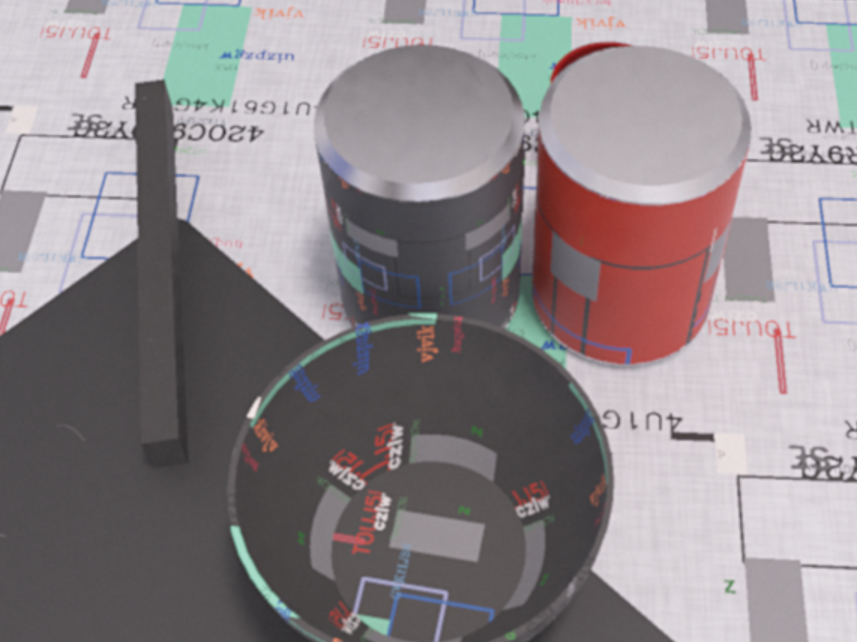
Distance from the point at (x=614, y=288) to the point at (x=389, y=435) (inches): 3.9 inches
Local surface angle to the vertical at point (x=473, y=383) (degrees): 23 degrees
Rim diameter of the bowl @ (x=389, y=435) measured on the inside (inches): 4.8 inches
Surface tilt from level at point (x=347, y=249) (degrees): 90 degrees
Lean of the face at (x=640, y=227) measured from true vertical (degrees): 0 degrees
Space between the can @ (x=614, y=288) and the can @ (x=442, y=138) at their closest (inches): 0.2 inches
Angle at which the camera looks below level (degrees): 56 degrees
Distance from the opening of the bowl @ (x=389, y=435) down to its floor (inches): 2.3 inches
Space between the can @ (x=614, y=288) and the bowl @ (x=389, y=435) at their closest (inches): 1.5 inches
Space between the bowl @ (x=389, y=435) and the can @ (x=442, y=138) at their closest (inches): 0.6 inches
